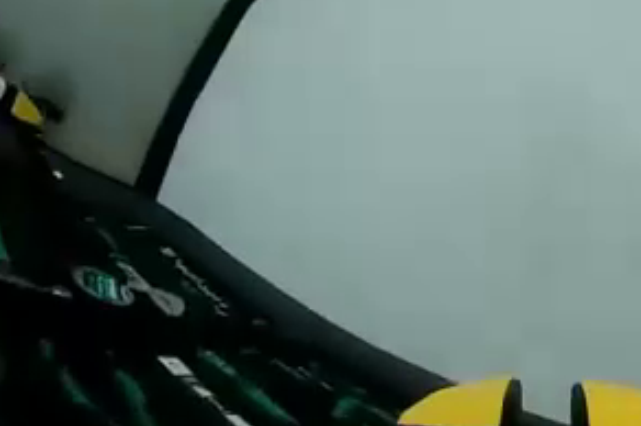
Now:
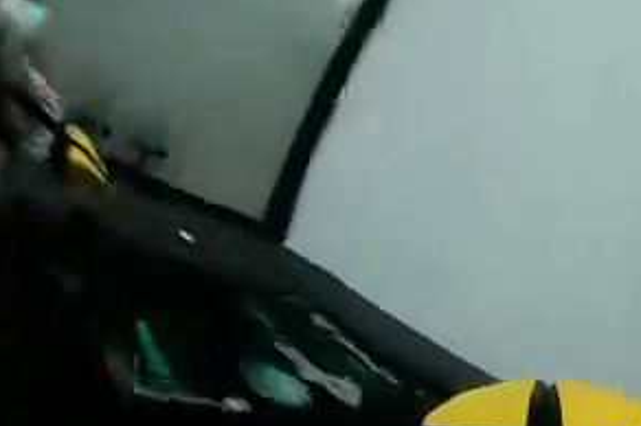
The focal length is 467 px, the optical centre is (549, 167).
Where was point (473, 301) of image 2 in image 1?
[335, 260]
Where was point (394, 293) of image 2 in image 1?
[261, 252]
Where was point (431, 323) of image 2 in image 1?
[295, 283]
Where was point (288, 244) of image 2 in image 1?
[167, 205]
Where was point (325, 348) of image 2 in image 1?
[174, 281]
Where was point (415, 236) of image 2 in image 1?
[284, 194]
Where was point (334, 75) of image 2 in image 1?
[219, 34]
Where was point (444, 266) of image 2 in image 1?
[309, 225]
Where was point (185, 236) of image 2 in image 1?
[65, 181]
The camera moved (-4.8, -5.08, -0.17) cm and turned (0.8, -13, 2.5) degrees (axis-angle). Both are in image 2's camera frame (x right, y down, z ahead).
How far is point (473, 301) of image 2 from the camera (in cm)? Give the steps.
Match in image 1: (335, 260)
Lens distortion: too large to triangulate
Estimated depth ≈ 74.5 cm
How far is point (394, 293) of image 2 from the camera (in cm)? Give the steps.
Match in image 1: (261, 252)
Lens distortion: too large to triangulate
Estimated depth ≈ 81.6 cm
